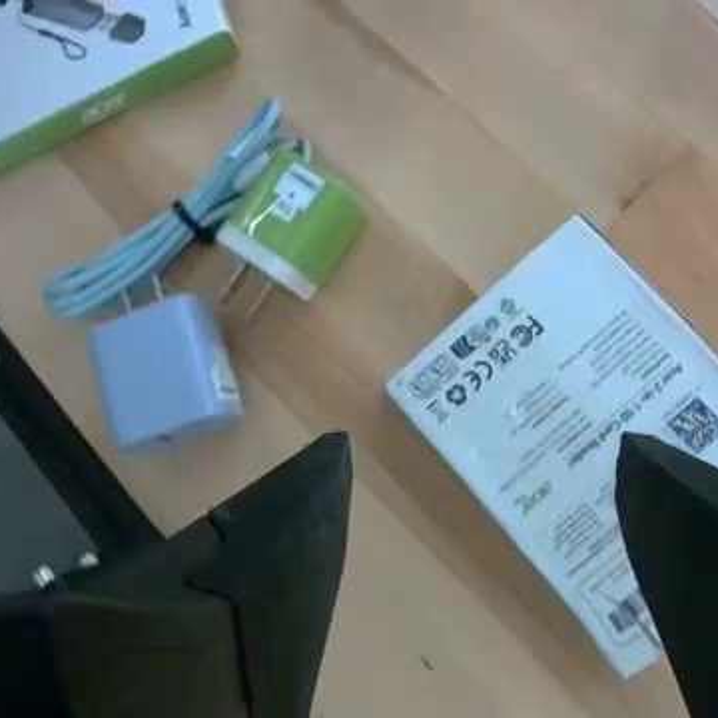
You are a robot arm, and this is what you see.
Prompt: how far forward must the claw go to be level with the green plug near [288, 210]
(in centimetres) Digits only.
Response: 11.6

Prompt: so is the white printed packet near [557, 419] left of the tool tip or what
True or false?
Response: False

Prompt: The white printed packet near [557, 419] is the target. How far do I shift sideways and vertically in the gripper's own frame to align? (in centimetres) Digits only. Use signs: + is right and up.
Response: [2.8, -3.2]

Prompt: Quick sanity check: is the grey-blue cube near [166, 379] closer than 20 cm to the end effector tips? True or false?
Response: True

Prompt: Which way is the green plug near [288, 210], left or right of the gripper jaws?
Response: left

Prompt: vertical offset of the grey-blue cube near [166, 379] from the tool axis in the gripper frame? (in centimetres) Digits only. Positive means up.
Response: -2.4

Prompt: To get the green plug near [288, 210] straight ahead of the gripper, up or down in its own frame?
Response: up

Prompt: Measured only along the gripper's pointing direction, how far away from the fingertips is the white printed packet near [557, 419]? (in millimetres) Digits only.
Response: 87

